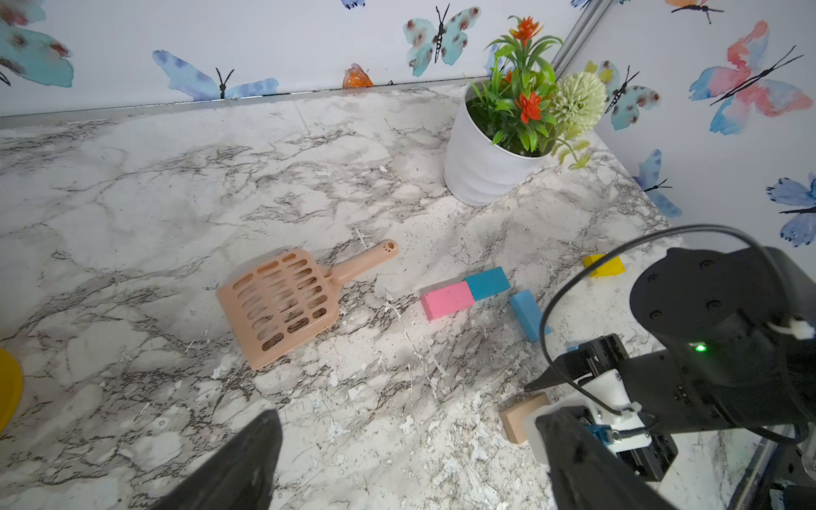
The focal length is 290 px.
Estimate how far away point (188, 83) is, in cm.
37.8
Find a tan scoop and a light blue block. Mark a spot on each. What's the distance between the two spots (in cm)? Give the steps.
Tan scoop: at (279, 303), depth ~ 27.8 cm
Light blue block: at (485, 284), depth ~ 36.5 cm
Difference across the image ~ 22.4 cm
Depth difference = 36.5 - 27.8 = 8.7 cm
Distance = sqrt(difference across the image**2 + depth difference**2) = sqrt(22.4**2 + 8.7**2) = 24.0 cm
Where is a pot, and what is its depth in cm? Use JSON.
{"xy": [485, 171], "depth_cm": 35.3}
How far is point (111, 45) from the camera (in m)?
0.313
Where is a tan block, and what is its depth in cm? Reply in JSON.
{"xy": [511, 417], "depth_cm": 30.3}
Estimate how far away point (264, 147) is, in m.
0.374
